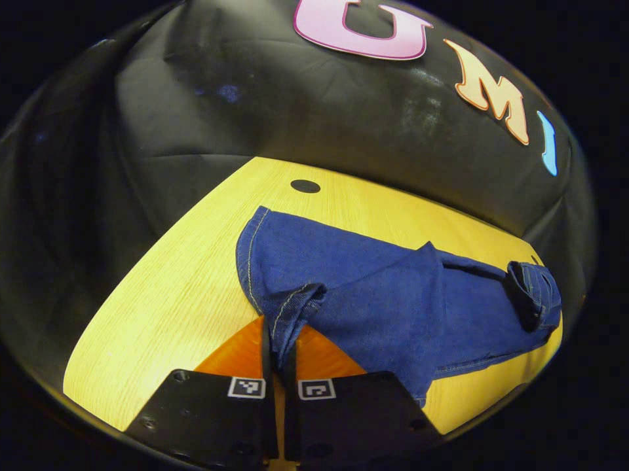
[request] Given the surface at <155, 269> and the surface at <267, 335>, return the one farther from the camera.
[reply] The surface at <155, 269>.
[request] Given the surface at <277, 343> and the surface at <202, 111>, return the one farther from the camera.
[reply] The surface at <202, 111>.
[request] How far away from the viewer does the surface at <329, 330> sit?
[reply] 14.3 cm.
[request] What's the spatial distance between the surface at <204, 322> and the surface at <277, 343>?
[reply] 6.7 cm.
[request] What's the length of the vector from the surface at <329, 330> to the surface at <276, 313>?
[reply] 4.5 cm.
[request] Depth reading at the surface at <204, 322>?
[reply] 13.1 cm.
